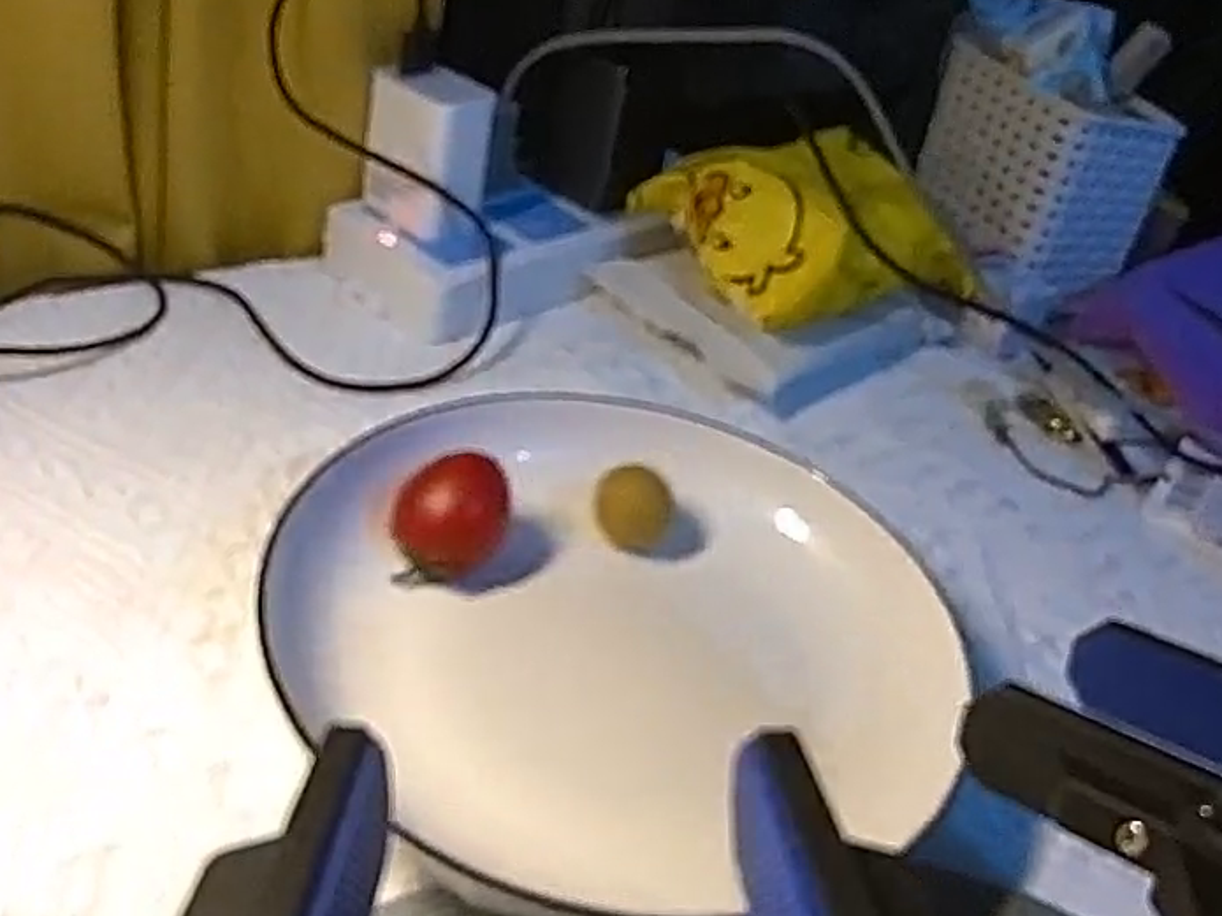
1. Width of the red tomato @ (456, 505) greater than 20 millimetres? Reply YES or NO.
YES
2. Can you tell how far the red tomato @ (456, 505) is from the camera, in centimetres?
27.9 centimetres
